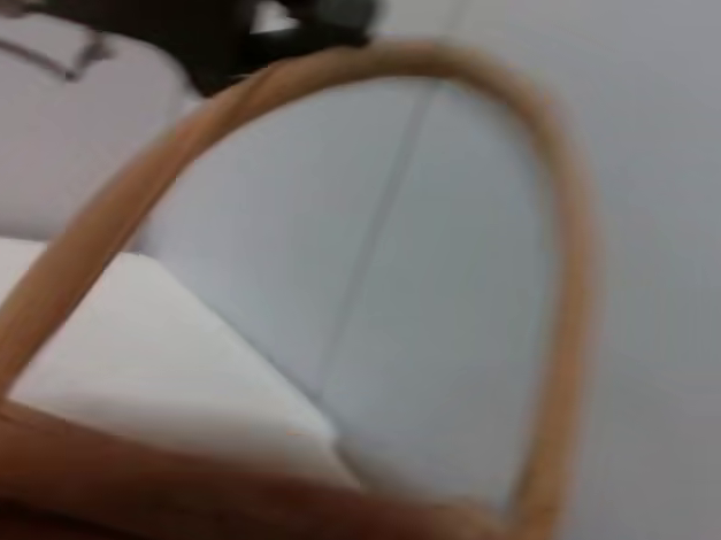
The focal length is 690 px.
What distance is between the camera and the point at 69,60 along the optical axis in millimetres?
732

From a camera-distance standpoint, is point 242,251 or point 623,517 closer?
point 623,517

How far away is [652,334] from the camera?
37.9 cm

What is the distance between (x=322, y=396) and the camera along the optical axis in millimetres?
581

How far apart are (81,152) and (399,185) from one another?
0.41 meters

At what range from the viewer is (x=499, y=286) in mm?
467

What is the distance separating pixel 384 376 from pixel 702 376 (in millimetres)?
237

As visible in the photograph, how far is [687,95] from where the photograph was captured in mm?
359

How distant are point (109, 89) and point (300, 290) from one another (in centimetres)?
33.7

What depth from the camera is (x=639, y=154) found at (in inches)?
15.03

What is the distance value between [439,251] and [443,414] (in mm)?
117

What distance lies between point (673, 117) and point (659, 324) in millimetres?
109

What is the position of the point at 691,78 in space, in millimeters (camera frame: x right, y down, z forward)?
(170, -98, 358)

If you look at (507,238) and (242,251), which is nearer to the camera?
(507,238)

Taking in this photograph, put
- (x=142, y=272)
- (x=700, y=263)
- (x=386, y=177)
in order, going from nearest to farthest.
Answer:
(x=700, y=263) → (x=386, y=177) → (x=142, y=272)

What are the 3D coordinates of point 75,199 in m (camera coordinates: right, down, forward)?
(-0.319, -0.079, 0.788)

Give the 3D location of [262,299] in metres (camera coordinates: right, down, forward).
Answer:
(-0.093, 0.028, 0.665)

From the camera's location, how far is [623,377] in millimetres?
389

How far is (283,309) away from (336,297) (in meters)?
0.07

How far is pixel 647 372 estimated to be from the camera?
14.94 inches

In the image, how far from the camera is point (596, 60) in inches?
15.79

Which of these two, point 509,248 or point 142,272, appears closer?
point 509,248

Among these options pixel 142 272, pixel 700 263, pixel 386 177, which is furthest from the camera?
pixel 142 272
